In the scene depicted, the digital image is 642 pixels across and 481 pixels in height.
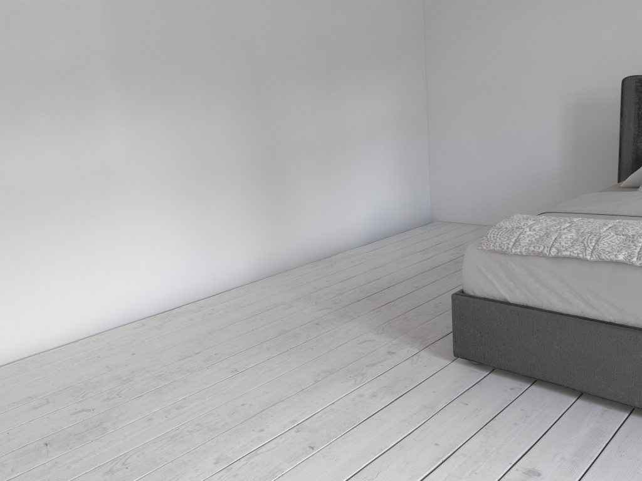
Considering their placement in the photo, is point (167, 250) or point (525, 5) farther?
point (525, 5)

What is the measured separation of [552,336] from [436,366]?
52 cm

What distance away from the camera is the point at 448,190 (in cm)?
517

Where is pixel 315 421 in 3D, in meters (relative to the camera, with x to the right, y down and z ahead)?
(-0.02, 0.66, 2.01)

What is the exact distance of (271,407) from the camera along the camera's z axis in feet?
6.99

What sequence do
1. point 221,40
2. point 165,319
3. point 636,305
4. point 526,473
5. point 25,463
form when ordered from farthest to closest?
point 221,40, point 165,319, point 25,463, point 636,305, point 526,473

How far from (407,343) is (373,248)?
1883 mm

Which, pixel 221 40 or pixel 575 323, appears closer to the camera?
pixel 575 323

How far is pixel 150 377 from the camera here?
2.47 m

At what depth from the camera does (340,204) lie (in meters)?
4.44

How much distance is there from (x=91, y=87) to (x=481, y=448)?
2573mm

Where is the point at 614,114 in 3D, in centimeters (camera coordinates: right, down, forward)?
(213, -90, 405)

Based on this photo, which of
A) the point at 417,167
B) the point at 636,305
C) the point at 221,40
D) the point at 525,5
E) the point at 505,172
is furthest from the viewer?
the point at 417,167

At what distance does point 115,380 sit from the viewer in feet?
8.13

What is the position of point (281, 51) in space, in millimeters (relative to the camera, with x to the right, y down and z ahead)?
(-276, -1298, 3856)

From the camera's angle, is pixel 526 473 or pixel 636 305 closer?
pixel 526 473

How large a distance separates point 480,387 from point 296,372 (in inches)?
30.2

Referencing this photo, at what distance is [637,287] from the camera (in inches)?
70.0

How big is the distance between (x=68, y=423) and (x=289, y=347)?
39.4 inches

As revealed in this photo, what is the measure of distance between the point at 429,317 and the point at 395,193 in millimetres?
2179

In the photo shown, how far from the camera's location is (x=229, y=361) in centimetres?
257

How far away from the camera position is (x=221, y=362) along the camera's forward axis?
8.45ft

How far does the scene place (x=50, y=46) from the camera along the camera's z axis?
110 inches
